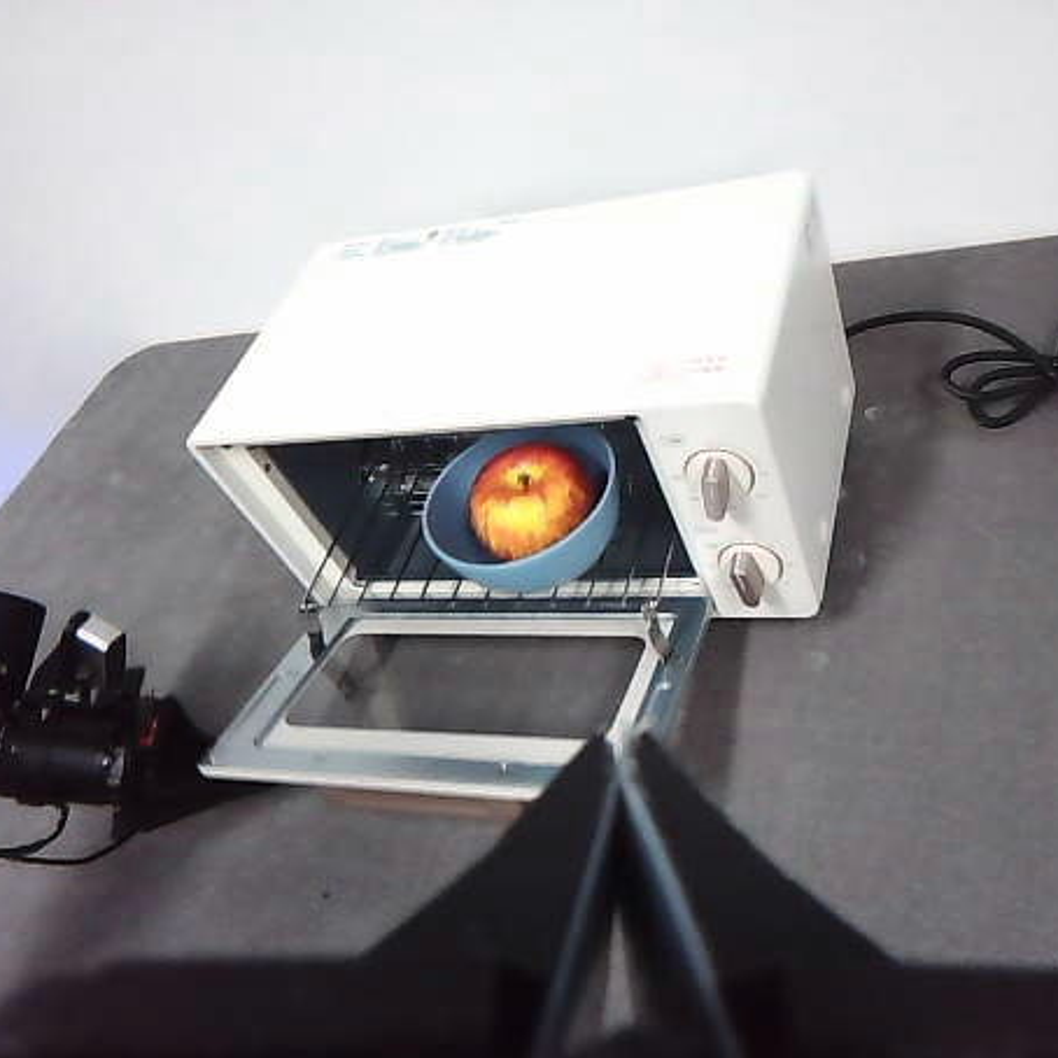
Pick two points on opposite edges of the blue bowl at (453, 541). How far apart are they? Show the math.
Real size ≈ 11.7 cm
Opposite edges: (425, 510), (618, 510)
Size in the image = 618 - 425 = 193 px
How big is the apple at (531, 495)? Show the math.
Real size ≈ 7.7 cm
Opposite edges: (471, 525), (586, 468)
Size in the image = √((586 - 471)² + (525 - 468)²) = 128 px
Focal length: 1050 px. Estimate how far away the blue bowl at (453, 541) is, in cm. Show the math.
Depth = focal length × real size / size in the image = 1050 × 11.7 / 193 = 63.7 cm
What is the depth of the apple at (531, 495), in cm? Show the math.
Depth = focal length × real size / size in the image = 1050 × 7.7 / 128 = 63.2 cm
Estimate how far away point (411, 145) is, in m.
0.900
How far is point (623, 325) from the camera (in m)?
0.576
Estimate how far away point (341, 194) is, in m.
0.952
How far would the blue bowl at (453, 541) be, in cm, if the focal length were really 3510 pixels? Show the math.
Depth = focal length × real size / size in the image = 3510 × 11.7 / 193 = 212.8 cm
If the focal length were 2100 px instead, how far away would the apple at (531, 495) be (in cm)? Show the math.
Depth = focal length × real size / size in the image = 2100 × 7.7 / 128 = 126.3 cm
